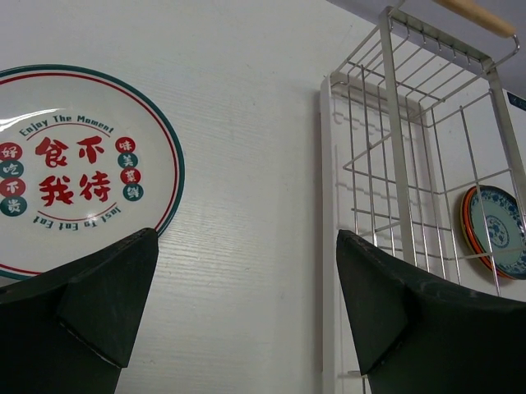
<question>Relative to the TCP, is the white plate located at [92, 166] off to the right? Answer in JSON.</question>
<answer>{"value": false}</answer>
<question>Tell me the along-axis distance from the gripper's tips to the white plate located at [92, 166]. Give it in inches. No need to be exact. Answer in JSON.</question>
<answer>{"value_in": 5}</answer>
